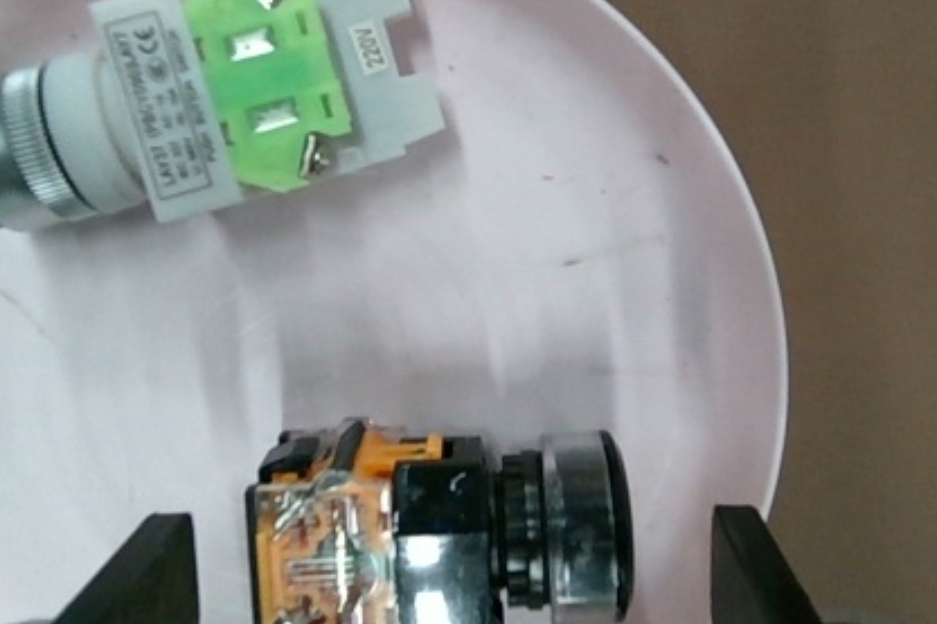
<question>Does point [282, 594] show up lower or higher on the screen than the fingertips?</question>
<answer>Point [282, 594] is lower in the 2D image.</answer>
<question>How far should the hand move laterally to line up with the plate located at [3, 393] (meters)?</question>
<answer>That's 0.088 meters left.</answer>
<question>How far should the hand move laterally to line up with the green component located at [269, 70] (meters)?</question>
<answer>That's 0.028 meters left.</answer>
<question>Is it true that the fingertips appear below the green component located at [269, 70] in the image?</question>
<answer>Yes.</answer>
